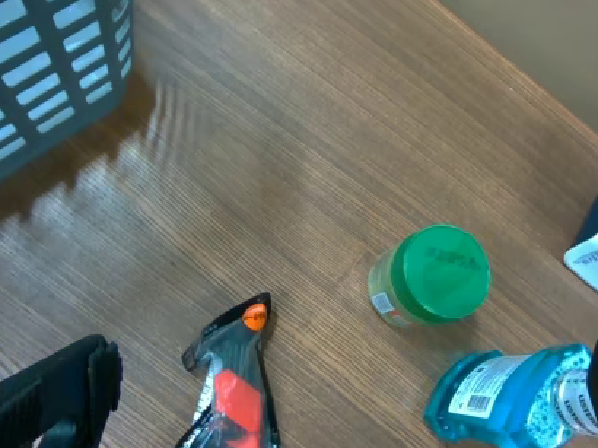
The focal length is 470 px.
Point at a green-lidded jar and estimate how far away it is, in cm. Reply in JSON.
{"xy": [429, 275], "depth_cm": 31.9}
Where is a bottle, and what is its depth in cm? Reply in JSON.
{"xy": [509, 402], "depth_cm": 27.7}
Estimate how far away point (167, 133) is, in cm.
39.1
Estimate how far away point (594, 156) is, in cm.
51.3
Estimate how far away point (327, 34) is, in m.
0.472
